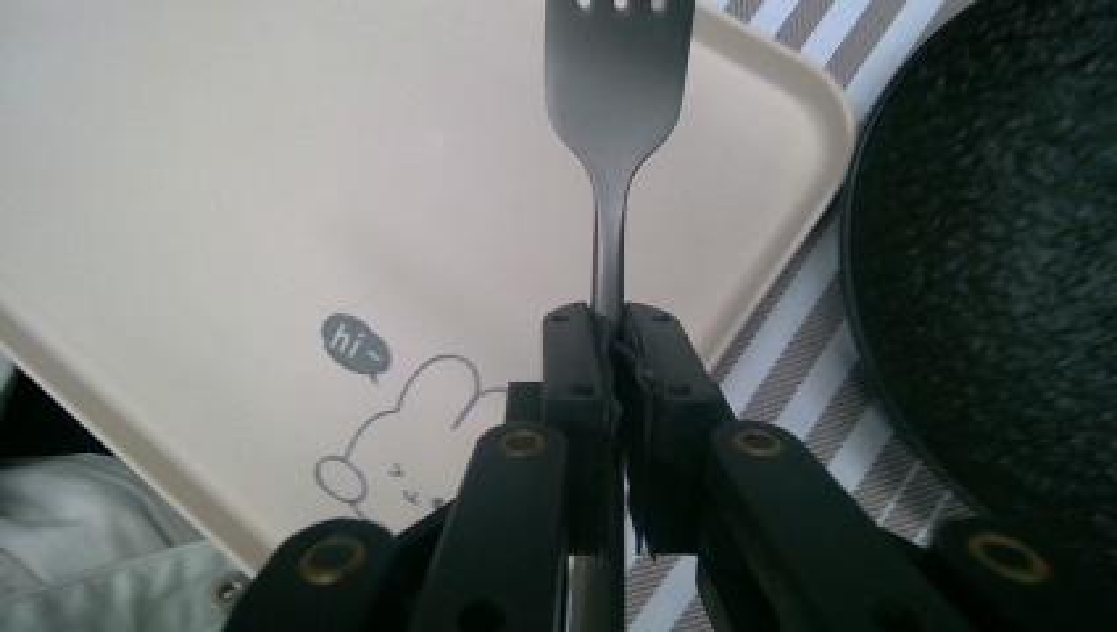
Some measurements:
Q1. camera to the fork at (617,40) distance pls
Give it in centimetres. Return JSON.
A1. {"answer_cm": 11}

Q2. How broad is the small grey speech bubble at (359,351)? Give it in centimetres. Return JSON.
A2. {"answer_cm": 2}

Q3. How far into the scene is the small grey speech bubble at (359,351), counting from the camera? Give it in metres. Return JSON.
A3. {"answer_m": 0.22}

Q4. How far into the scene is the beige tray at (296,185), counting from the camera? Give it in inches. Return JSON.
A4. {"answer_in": 9}

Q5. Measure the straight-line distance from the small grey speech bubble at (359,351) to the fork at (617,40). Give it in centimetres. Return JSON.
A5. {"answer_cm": 16}

